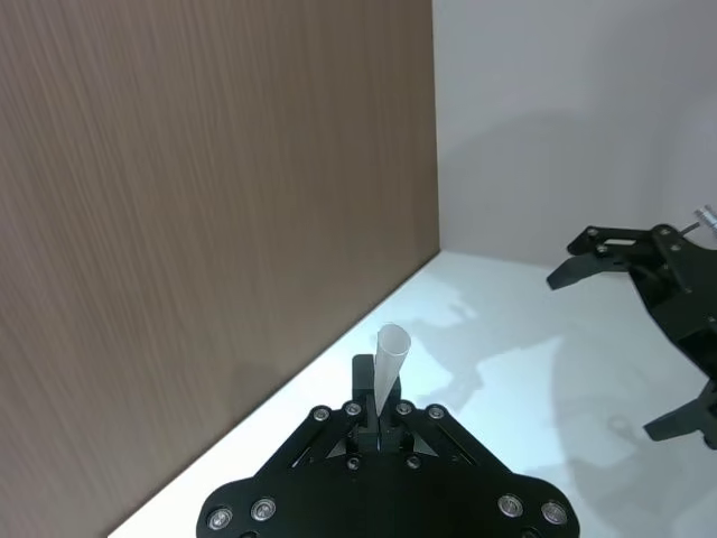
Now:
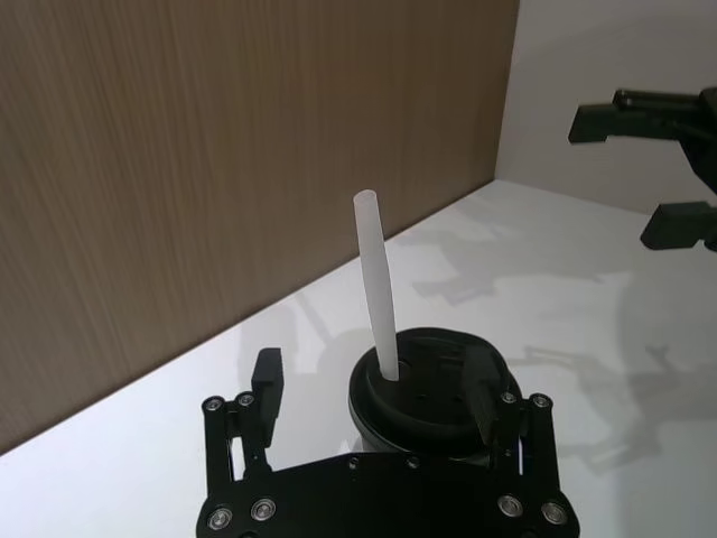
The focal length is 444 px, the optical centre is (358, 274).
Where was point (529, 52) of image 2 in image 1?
[451, 143]
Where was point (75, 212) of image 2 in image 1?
[70, 383]
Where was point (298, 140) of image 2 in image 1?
[255, 272]
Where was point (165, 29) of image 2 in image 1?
[133, 222]
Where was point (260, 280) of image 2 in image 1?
[236, 396]
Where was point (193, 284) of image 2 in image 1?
[176, 415]
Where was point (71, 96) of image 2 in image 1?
[61, 295]
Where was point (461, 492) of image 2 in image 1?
on the gripper
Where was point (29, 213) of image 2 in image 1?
[31, 395]
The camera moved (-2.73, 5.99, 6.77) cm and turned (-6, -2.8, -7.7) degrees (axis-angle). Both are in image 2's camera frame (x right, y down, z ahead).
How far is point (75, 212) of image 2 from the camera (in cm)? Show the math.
Same point in image 1: (70, 383)
Lens distortion: small
With the camera's turn undone = (70, 383) rotated by (6, 2.8, 7.7) degrees = (96, 296)
Shift in y = 296 - 212 = 84 px
Pixels from centre = 296 - 274 = 22 px
Depth = (focal length * move down - pixels from centre * move ahead) / shift = (444 * 5.99 - 22 * 6.77) / 84 = (2659.56 - 148.94) / 84 = 2510.62 / 84 = 29.9 cm
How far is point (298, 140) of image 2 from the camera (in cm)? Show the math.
Same point in image 1: (255, 272)
Lens distortion: small
With the camera's turn undone = (255, 272) rotated by (6, 2.8, 7.7) degrees = (281, 213)
Shift in y = 213 - 140 = 73 px
Pixels from centre = 213 - 274 = -61 px
Depth = (focal length * move down - pixels from centre * move ahead) / shift = (444 * 5.99 - (-61) * 6.77) / 73 = (2659.56 - (-412.97)) / 73 = 3072.53 / 73 = 42.1 cm
